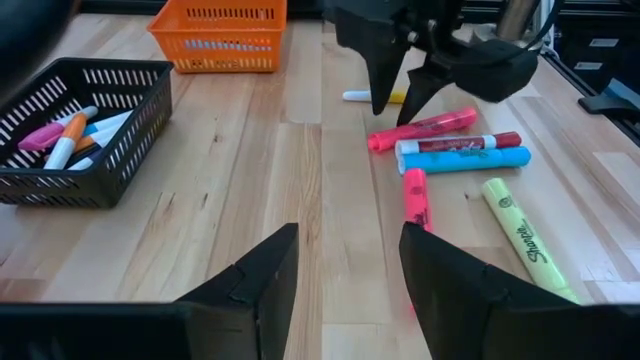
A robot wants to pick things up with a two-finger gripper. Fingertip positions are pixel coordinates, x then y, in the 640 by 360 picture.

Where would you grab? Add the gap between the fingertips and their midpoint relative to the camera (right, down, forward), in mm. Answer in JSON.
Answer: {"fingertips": [[492, 239], [539, 231]], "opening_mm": 39, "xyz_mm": [143, 39, 237]}

